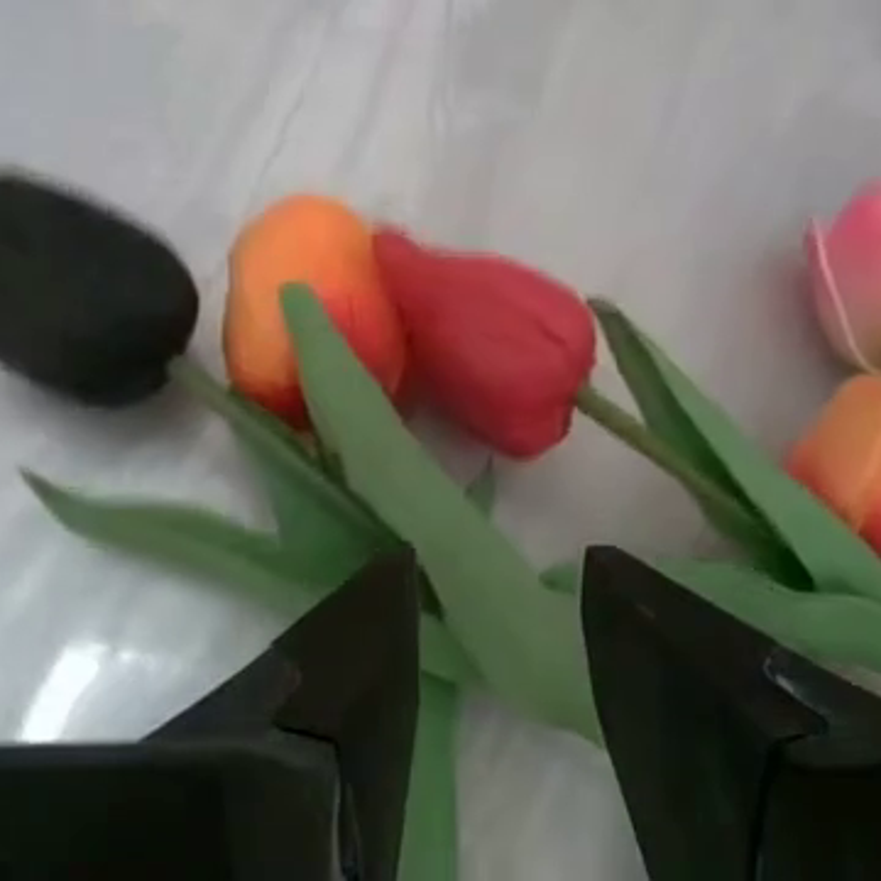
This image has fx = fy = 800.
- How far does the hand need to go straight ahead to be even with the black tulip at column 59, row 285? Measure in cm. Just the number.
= 4.0
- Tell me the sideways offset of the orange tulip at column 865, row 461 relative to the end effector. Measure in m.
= right by 0.074
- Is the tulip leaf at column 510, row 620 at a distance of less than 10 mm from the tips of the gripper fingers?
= No
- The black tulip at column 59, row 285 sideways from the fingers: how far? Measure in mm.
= left by 73
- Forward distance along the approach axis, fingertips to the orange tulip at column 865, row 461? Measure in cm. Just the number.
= 4.5
